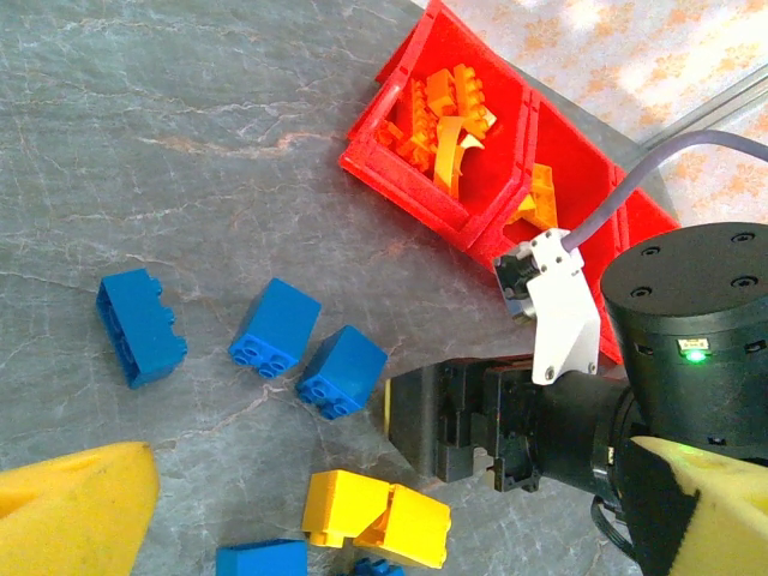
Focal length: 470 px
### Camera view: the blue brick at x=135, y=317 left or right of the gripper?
left

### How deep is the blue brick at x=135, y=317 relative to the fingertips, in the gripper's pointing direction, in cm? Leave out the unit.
11.3

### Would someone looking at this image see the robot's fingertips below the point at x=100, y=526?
no

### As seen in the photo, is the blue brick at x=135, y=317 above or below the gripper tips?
above

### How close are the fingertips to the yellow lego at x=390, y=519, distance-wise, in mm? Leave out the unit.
170

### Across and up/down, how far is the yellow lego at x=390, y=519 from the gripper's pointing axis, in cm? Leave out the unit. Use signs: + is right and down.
0.4, 14.0

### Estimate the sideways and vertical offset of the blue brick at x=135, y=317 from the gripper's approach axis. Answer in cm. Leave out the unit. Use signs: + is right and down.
-11.2, 3.1

